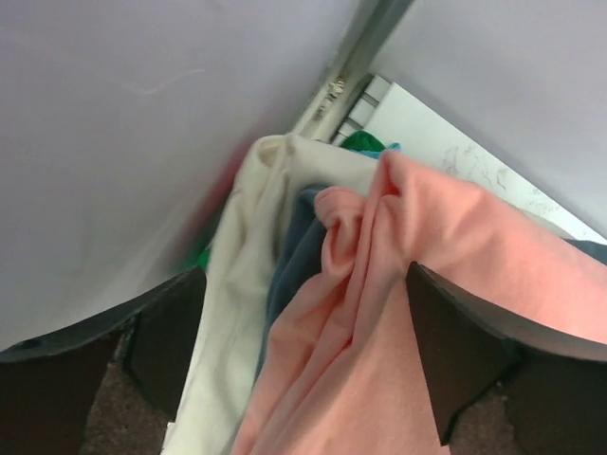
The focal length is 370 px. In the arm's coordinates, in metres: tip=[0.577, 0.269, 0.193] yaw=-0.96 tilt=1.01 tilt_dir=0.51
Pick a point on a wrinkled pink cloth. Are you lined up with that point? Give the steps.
Wrinkled pink cloth: at (340, 389)
Going straight down, the gripper lands at: (304, 275)
Error right in the picture ≈ 0.007 m
Error up in the picture ≈ -0.037 m
Picture right, in the arm's axes = (cos(yaw), sin(yaw)) = (cos(-0.96), sin(-0.96)) = (0.574, -0.819)
Picture up, in the arm's axes = (-sin(yaw), cos(yaw)) = (0.819, 0.574)
Move = error right × picture right + error up × picture up = 0.007 × (0.574, -0.819) + (-0.037) × (0.819, 0.574) = (-0.026, -0.027) m
Target = tip + move = (0.577, 0.269) + (-0.026, -0.027) = (0.551, 0.242) m
Distance to move = √((-0.026)² + (-0.027)²) = 0.037 m
Lined up (within 0.02 m)? 0.037 ≥ 0.02, so no
